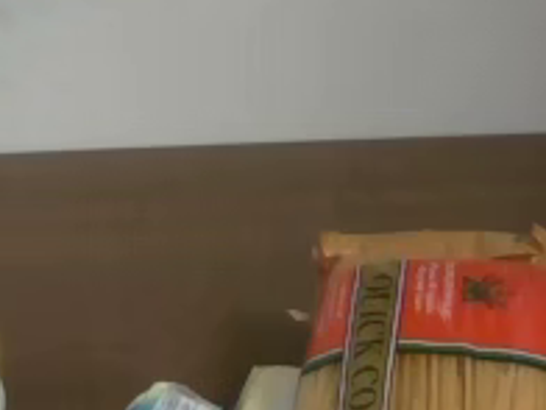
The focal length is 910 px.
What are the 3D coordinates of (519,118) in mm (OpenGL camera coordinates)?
(157, 56, -657)

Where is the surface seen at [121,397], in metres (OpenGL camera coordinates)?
(-0.065, -0.083, -0.386)

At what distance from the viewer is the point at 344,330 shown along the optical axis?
31.7cm

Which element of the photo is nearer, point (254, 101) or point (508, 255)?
point (508, 255)

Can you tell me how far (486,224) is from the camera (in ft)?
1.788

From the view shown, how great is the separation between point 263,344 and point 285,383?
8.1cm

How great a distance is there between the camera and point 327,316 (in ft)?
1.080

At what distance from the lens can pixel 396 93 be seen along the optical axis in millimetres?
637

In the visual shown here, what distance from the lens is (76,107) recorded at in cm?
60.8

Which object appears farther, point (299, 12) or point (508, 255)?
point (299, 12)

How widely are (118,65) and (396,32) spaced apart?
0.586ft

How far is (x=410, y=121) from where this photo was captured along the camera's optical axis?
2.122 feet

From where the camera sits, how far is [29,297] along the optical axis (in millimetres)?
453

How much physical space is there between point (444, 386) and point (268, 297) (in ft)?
0.613

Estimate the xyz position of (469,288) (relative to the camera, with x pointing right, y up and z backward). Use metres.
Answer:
(0.062, -0.028, -0.321)

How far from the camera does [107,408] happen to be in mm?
379

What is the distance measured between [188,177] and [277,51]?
10.1cm

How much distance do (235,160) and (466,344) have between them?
13.08 inches

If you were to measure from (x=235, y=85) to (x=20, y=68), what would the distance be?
143 mm

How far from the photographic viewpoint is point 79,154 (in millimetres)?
615
